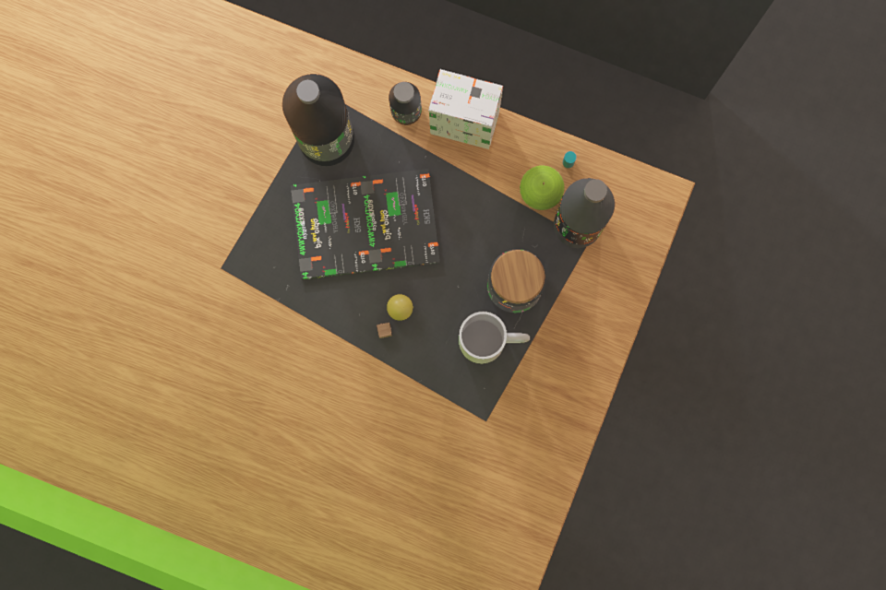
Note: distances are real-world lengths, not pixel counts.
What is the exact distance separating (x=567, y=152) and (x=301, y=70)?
0.440 m

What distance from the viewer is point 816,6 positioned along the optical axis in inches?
120.23

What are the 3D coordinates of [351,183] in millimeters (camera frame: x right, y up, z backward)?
(-143, 173, -2367)

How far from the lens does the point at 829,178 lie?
3.016 m

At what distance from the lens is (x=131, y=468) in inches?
91.90

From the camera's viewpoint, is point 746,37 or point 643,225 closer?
point 643,225

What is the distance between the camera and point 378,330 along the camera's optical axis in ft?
7.659

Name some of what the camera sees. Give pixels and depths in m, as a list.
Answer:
- box (464,109): 2.226 m
- ball (400,307): 2.318 m

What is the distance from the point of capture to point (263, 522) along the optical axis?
2324 mm

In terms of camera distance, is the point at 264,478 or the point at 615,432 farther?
the point at 615,432

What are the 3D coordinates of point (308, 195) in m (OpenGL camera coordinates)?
(-0.209, 0.154, -2.366)

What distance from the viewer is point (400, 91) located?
2.272m

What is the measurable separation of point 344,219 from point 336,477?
0.398 meters

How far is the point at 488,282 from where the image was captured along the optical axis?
2279 mm

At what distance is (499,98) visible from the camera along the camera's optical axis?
7.334ft

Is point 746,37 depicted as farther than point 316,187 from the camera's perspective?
Yes

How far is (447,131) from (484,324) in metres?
0.302

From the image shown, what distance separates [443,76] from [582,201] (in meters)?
0.293
